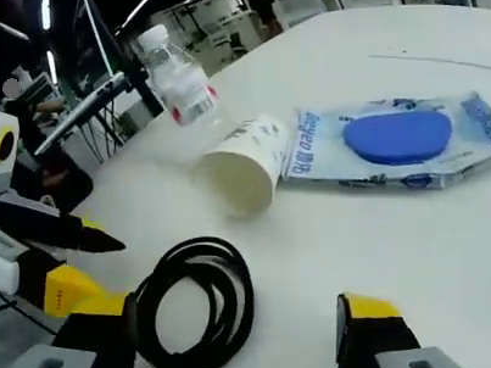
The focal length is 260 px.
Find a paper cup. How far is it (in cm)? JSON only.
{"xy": [241, 169], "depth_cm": 19.1}
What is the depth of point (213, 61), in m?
4.532
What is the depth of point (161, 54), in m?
0.238
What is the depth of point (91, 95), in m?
0.474
